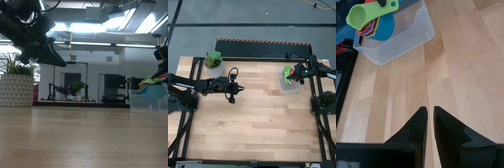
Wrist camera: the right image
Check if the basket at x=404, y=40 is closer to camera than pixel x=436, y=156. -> No
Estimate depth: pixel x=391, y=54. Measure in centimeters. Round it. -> 39 centimeters
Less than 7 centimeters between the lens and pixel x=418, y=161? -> Yes
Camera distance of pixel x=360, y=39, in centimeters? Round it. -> 42 centimeters
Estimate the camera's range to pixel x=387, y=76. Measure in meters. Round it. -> 0.37 meters
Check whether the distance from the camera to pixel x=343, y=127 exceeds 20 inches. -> No
